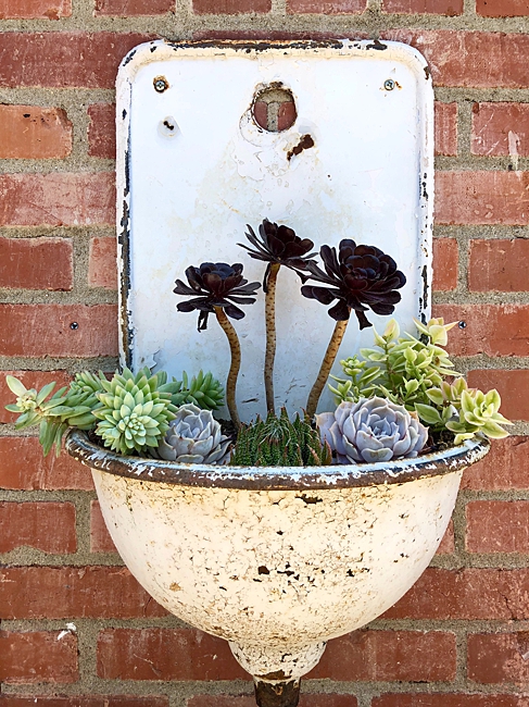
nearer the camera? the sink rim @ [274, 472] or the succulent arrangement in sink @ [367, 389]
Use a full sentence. Measured from the camera, the closer of the sink rim @ [274, 472] and the succulent arrangement in sink @ [367, 389] is the sink rim.
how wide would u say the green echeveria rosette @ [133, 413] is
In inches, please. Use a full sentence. A gripper closing on the green echeveria rosette @ [133, 413] needs an opening of about 3.2 inches.
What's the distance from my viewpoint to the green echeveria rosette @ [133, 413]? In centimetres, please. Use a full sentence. In camera coordinates, the green echeveria rosette @ [133, 413] has a depth of 98.3 centimetres.
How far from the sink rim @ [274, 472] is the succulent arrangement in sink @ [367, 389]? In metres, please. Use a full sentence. Between the succulent arrangement in sink @ [367, 389] and the sink rim @ [274, 472], the distance is 0.186 metres.
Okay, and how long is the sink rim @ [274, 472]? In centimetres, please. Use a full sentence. The true length of the sink rim @ [274, 472], not its pixel size, is 37.6 centimetres.
